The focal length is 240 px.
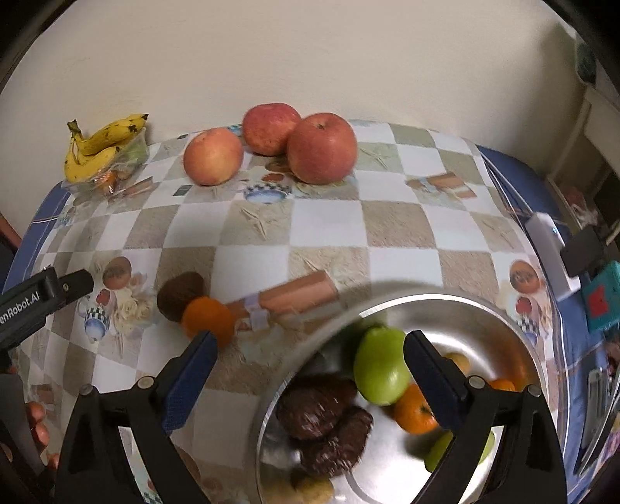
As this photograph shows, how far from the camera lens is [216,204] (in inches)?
9.44

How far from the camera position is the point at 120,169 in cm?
26.3

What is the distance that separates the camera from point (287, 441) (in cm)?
12.6

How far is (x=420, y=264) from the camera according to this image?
190mm

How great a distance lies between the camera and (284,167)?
276 mm

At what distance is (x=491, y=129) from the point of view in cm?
28.8

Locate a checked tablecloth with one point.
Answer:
(329, 225)

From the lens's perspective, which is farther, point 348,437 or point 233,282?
point 233,282

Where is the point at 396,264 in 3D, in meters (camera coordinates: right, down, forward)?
(0.074, -0.002, 0.191)

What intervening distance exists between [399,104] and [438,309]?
1.074ft

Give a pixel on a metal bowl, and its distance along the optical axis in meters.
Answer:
[446,310], 0.154 meters

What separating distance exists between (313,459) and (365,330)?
0.092m

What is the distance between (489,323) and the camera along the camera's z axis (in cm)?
14.5

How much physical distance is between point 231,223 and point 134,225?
0.141 meters

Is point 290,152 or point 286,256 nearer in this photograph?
point 286,256

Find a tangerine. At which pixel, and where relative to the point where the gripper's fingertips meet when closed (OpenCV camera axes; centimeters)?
(209, 318), offset (-6.8, -0.1, 1.9)

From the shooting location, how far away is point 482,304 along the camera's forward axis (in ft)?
0.477

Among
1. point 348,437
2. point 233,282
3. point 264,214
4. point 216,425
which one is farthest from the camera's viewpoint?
point 264,214

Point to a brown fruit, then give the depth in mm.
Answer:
[178,295], 163 mm

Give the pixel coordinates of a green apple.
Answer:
(378, 368)

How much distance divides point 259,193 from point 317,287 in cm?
12.7

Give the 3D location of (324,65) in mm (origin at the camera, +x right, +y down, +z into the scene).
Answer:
(22, -293, 255)
